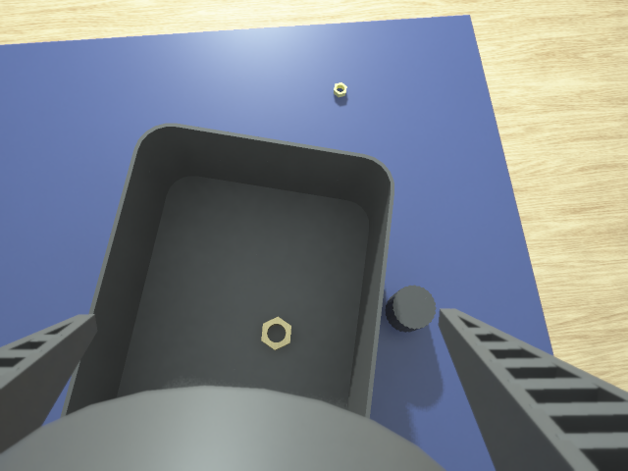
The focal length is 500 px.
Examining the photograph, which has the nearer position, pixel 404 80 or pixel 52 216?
pixel 52 216

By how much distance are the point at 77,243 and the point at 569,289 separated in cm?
102.1

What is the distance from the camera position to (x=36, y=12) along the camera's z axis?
1.178m

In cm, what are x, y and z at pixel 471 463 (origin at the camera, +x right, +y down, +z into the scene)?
(10.5, 15.2, 33.3)

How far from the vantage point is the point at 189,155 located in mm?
338

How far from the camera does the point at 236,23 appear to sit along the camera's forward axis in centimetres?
120.4

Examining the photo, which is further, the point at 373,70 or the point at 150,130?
the point at 373,70

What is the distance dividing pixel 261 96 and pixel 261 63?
3.1 cm

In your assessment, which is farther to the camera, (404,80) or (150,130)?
(404,80)

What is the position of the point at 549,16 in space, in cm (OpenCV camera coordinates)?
(59.7, -55.7, 126.7)

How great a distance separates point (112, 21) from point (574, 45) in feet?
3.715

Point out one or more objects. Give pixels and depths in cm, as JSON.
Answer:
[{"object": "bin", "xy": [239, 269], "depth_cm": 35.6}, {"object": "nut", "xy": [274, 323], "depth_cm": 33.7}, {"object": "cap", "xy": [410, 308], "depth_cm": 33.3}]

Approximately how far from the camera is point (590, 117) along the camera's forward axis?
3.915 feet

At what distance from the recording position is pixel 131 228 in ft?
1.003

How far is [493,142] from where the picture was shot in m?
0.400

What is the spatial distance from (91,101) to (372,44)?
0.757ft

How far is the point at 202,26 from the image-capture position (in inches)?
47.07

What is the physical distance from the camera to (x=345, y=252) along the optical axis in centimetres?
36.4
